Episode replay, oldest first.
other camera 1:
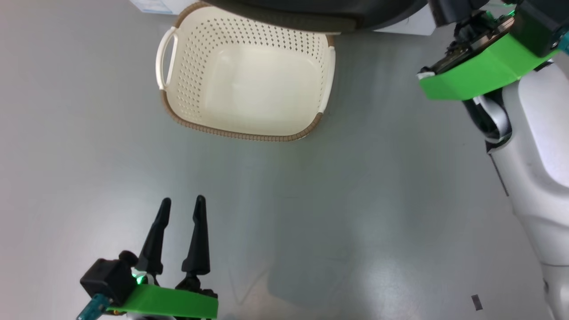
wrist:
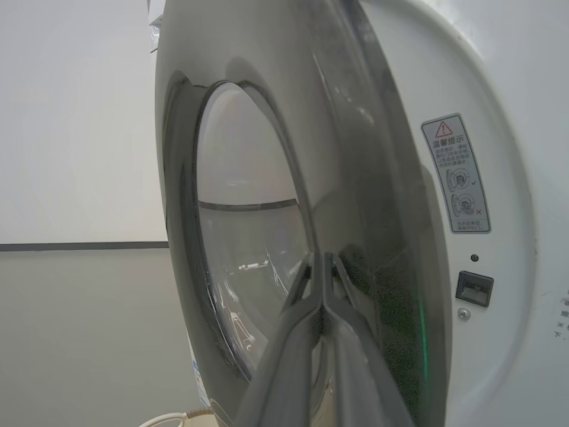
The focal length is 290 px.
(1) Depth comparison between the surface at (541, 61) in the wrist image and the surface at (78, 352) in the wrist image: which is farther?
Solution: the surface at (78, 352) in the wrist image
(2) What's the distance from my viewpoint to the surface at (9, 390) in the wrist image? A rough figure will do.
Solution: approximately 67 cm
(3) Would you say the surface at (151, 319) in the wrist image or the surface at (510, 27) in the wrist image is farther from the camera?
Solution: the surface at (151, 319) in the wrist image
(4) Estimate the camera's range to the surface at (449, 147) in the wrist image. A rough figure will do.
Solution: approximately 15 cm
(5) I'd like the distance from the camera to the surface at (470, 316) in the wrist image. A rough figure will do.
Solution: approximately 16 cm
